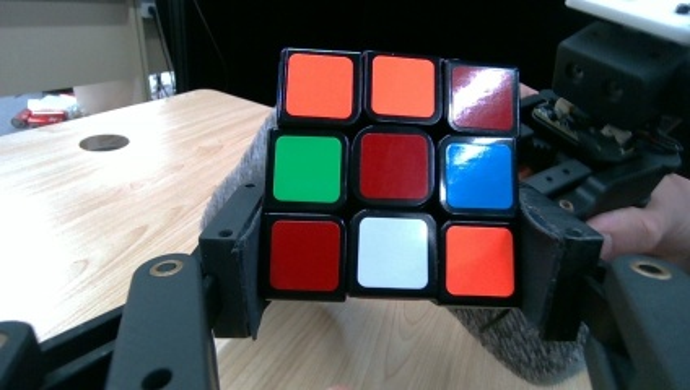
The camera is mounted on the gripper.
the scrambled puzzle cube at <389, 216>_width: 6.1 centimeters
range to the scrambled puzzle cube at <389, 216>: 8.5 centimeters
